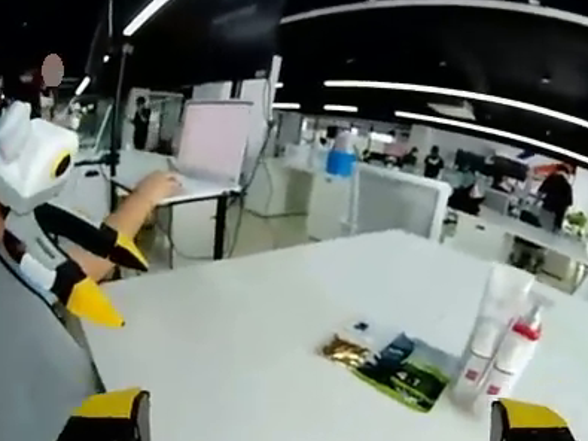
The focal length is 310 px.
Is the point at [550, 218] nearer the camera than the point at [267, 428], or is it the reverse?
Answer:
The point at [267, 428]
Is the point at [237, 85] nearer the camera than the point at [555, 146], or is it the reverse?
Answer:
The point at [237, 85]
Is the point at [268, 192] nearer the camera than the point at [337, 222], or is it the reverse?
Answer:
The point at [337, 222]
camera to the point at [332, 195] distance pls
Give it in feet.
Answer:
About 10.2 feet
